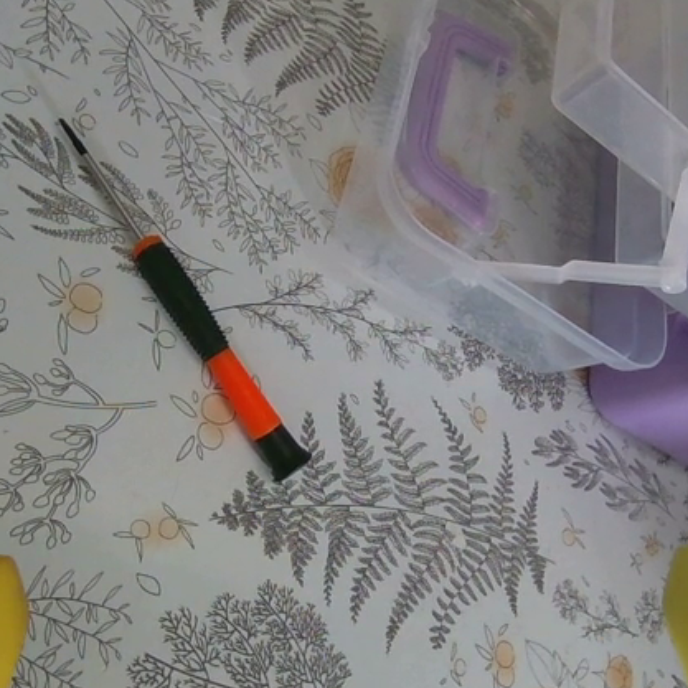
[request] A puck slides from the purple handle horizontally toward the right border of the image. Will it go over the image's central vertical line?
Options: yes | no
[reply] no
[request] After spinning the image a full circle, would the purple handle lie right or left of centre?
Options: right | left
[reply] right
